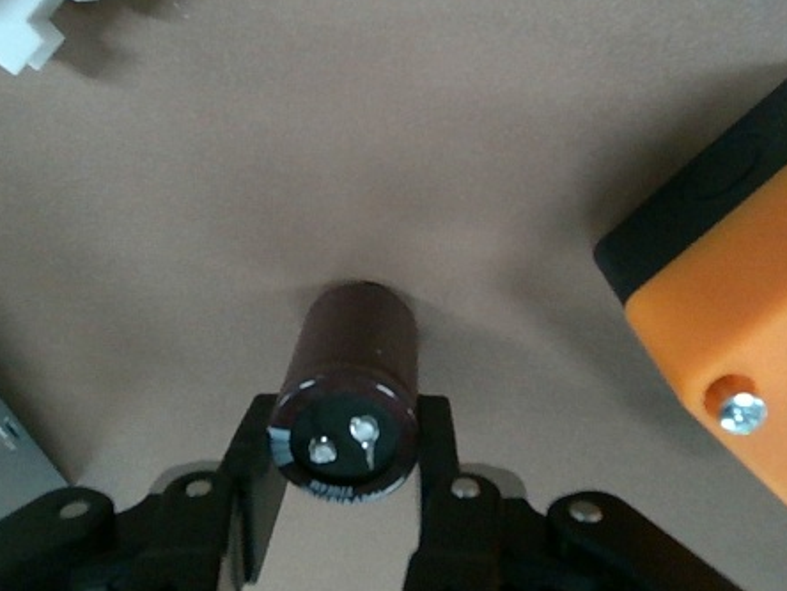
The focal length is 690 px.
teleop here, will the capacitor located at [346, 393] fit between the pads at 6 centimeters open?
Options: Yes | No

Yes

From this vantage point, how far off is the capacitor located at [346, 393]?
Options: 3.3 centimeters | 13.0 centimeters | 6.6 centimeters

13.0 centimeters

